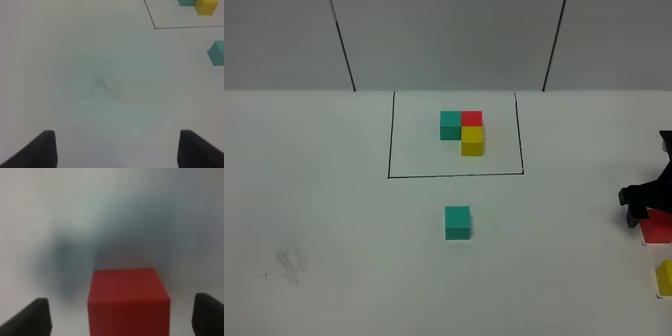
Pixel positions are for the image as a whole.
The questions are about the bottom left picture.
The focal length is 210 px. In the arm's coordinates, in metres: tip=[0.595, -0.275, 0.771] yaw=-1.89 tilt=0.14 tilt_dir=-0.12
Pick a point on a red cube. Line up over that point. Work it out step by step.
Red cube: at (127, 302)
Spot straight below the gripper: (119, 307)
Error right in the image ~ 0.004 m
Error up in the image ~ 0.011 m
Image right, in the arm's axes = (cos(yaw), sin(yaw)) = (cos(-1.89), sin(-1.89)) = (-0.314, -0.949)
Image up, in the arm's axes = (-sin(yaw), cos(yaw)) = (0.949, -0.314)
Move = error right * image right + error up * image up = 0.004 * (-0.314, -0.949) + 0.011 * (0.949, -0.314) = (0.009, -0.007) m
New position = tip + move = (0.595, -0.275) + (0.009, -0.007) = (0.604, -0.282) m
Length of the move = sqrt(0.009**2 + (-0.007)**2) = 0.011 m
Lined up to begin with (within 0.02 m)? 0.011 < 0.02, so yes
